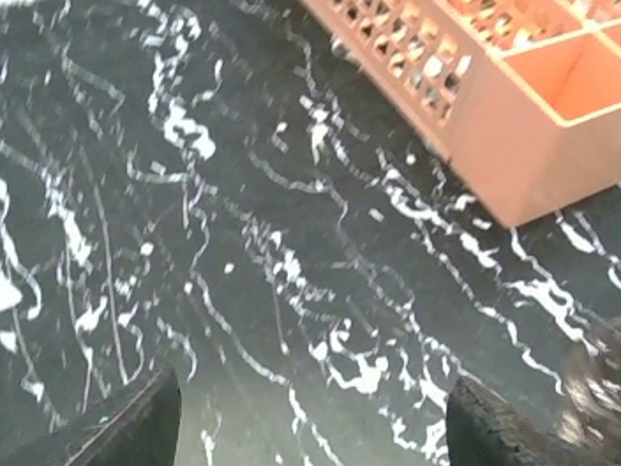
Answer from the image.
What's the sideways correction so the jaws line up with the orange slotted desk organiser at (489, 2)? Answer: 0.124 m right, roughly.
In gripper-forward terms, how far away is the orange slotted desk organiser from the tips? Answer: 0.412 m more.
